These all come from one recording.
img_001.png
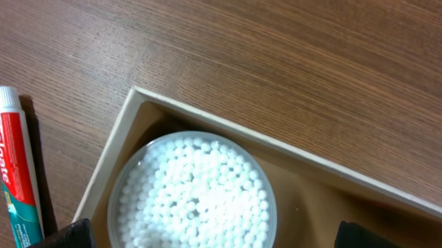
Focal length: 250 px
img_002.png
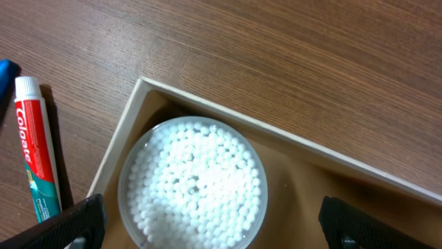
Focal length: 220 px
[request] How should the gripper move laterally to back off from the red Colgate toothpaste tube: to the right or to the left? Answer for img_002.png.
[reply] right
